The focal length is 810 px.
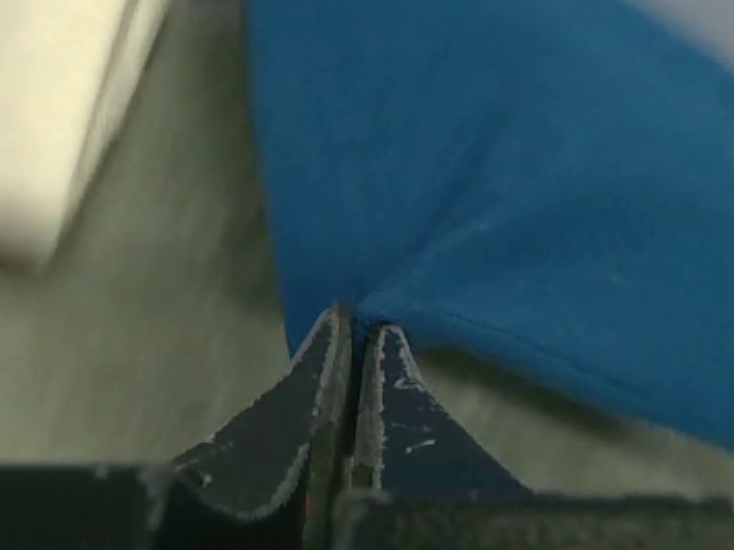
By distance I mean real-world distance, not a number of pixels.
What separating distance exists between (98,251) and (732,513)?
434 millimetres

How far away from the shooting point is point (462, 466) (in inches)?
3.21

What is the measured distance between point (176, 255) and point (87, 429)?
0.109 m

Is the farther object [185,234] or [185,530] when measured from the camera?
[185,234]

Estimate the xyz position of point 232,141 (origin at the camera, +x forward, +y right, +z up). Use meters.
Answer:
(0.512, -0.084, 0.085)

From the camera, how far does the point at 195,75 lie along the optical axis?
0.513m

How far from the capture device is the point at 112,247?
0.441 meters

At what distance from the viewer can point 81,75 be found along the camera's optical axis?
1.280ft

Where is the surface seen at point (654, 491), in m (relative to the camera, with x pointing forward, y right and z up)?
(0.611, 0.218, -0.163)

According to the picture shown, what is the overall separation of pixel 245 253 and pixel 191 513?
45.2 centimetres

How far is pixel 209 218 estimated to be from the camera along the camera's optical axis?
18.99 inches

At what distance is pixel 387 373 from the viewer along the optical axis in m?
0.112

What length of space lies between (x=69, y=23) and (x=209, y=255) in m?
0.147

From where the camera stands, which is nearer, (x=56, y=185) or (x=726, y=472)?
(x=56, y=185)

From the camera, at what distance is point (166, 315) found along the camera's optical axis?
0.446 m

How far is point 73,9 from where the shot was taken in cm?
40.2

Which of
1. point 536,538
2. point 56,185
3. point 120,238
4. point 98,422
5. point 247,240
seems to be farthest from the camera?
point 247,240

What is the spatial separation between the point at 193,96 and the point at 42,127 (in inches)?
5.96

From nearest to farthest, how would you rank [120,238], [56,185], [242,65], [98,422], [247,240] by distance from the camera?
1. [56,185]
2. [98,422]
3. [120,238]
4. [247,240]
5. [242,65]

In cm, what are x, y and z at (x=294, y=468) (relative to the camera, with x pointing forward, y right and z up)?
(8.0, -0.7, -1.9)

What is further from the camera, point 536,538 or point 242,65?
point 242,65

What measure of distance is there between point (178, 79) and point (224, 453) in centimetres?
45.4

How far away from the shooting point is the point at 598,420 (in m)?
0.607
